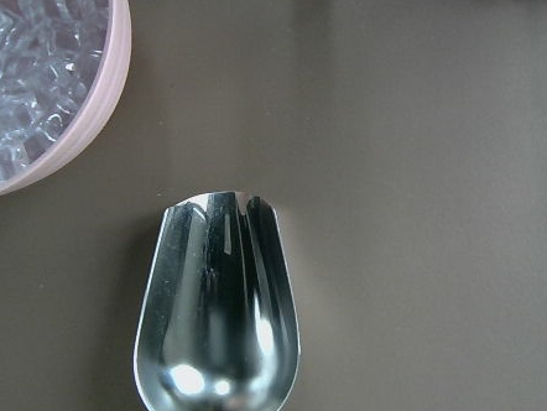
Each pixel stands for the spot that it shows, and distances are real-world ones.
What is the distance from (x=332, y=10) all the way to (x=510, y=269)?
203 mm

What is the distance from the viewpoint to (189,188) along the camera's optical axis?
384 millimetres

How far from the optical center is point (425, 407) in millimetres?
356

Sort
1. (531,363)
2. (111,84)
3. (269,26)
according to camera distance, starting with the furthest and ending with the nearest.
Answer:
(269,26) → (531,363) → (111,84)

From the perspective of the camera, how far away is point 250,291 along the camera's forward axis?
35.4cm

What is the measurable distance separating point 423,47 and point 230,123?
0.135m

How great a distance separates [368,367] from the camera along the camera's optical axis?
363 millimetres

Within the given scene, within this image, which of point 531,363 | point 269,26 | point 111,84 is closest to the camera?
point 111,84

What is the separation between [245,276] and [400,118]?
0.142 metres

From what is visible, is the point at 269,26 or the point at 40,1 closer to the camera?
the point at 40,1

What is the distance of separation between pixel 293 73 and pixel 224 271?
5.38 inches

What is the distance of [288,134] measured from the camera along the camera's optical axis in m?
0.376

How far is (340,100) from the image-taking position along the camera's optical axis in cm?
37.2

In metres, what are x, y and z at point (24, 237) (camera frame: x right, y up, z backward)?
(-0.168, -0.021, -0.401)

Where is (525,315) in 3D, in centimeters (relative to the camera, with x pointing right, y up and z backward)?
(15.8, -6.9, -34.9)

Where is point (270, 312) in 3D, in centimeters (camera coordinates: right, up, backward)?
(-0.2, -6.5, -34.8)

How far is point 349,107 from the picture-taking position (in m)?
0.371

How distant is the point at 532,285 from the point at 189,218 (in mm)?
220

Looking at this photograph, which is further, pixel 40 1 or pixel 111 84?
pixel 40 1

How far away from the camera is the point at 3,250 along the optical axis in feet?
1.320

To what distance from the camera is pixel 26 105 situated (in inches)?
13.20

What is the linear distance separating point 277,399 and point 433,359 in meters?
0.103
